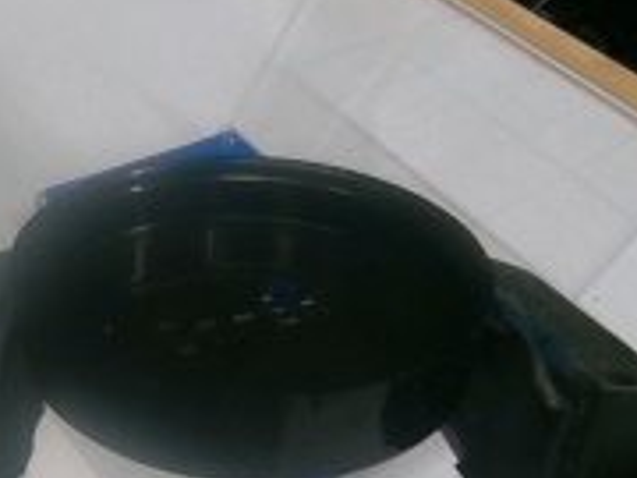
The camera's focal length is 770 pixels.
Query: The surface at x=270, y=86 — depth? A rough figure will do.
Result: 31 cm.
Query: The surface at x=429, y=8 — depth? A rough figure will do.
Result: 26 cm.
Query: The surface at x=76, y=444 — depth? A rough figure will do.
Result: 20 cm.
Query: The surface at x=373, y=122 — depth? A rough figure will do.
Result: 29 cm.
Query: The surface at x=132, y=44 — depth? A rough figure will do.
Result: 36 cm.
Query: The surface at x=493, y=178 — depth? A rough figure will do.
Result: 26 cm.
